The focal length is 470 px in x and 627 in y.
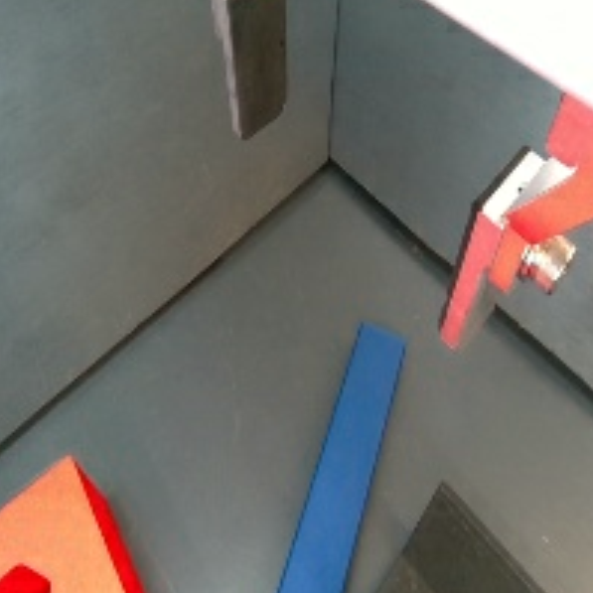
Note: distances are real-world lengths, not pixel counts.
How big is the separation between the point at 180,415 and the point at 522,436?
223 mm

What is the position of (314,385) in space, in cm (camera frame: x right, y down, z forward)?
(1.2, 4.5, 31.7)

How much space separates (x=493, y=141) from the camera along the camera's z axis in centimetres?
33.2

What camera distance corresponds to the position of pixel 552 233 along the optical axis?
3.84 inches

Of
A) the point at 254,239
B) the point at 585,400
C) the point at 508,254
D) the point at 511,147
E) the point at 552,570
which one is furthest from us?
the point at 254,239

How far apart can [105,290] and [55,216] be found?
4.7 cm

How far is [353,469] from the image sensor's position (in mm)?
268

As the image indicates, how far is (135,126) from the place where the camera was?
329mm

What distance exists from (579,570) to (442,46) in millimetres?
284

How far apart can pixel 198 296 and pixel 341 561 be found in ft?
0.594

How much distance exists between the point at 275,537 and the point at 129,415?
0.380ft

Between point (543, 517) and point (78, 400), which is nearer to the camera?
point (543, 517)

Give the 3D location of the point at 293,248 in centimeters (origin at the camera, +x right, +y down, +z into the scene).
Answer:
(-0.2, -2.8, 37.3)

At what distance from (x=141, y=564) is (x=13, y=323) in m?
0.139

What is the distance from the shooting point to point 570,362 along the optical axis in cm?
30.2

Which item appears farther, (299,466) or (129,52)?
(129,52)

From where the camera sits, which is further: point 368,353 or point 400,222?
point 400,222

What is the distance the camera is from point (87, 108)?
0.315 metres

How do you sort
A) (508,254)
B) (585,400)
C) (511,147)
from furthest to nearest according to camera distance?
(511,147) > (585,400) > (508,254)

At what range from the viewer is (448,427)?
11.73 inches

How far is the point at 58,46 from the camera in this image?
1.003 feet

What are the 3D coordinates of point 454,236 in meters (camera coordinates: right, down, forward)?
(0.119, -0.034, 0.347)

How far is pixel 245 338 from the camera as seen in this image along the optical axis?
1.103 ft
